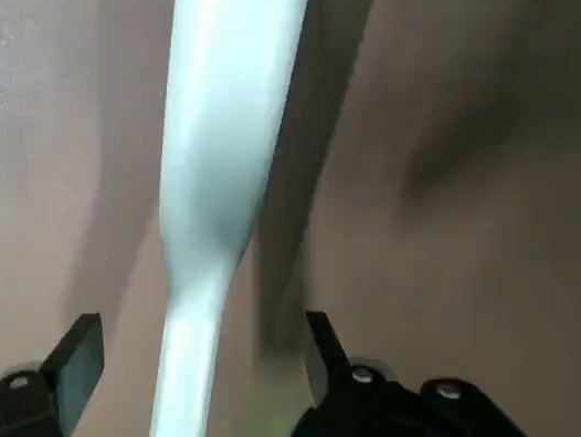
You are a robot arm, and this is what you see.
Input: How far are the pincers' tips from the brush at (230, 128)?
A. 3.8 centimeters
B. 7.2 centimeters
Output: B
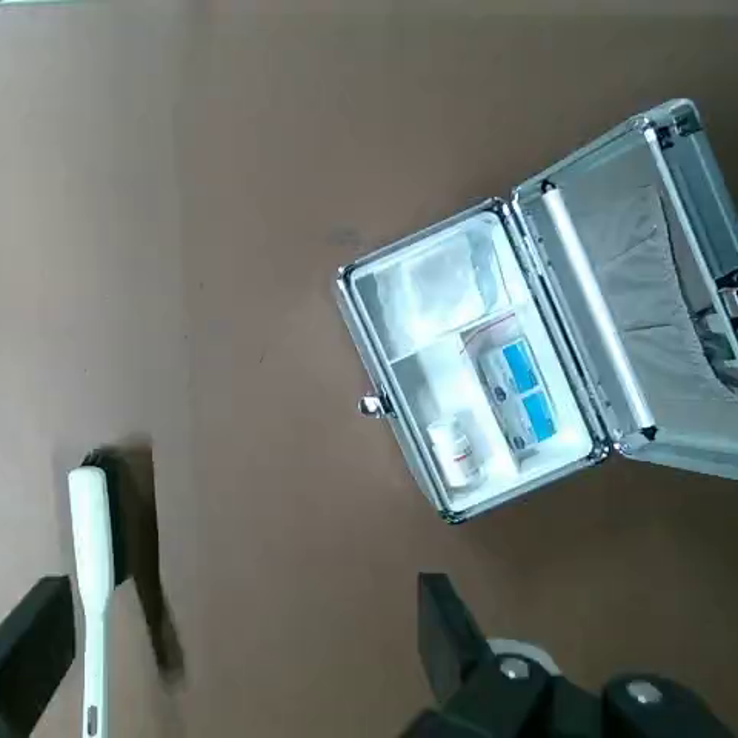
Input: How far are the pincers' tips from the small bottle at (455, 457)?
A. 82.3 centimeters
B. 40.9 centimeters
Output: B
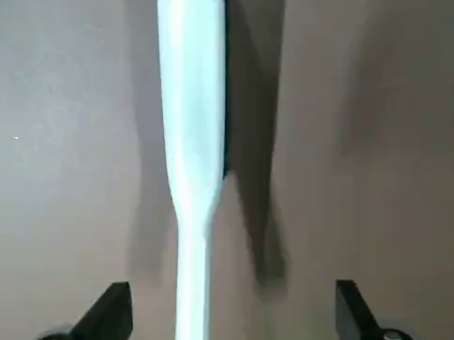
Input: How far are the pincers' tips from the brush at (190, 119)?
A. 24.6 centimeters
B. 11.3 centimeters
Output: B
